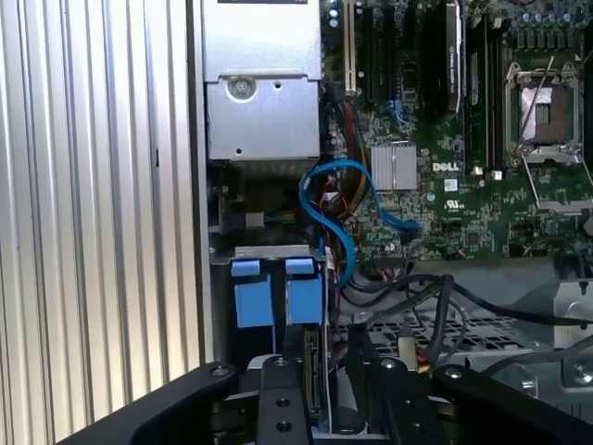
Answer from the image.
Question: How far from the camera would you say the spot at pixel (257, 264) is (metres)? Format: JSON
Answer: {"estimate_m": 0.212}

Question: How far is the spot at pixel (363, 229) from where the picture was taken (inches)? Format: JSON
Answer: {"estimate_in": 14.1}

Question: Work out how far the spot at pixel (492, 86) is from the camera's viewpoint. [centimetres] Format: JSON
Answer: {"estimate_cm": 35.3}

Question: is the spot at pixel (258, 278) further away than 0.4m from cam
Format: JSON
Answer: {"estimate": false}

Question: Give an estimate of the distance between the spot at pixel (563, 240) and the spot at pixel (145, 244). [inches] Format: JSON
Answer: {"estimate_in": 16.7}

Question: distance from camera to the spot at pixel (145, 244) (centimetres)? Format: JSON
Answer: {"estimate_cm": 36.8}

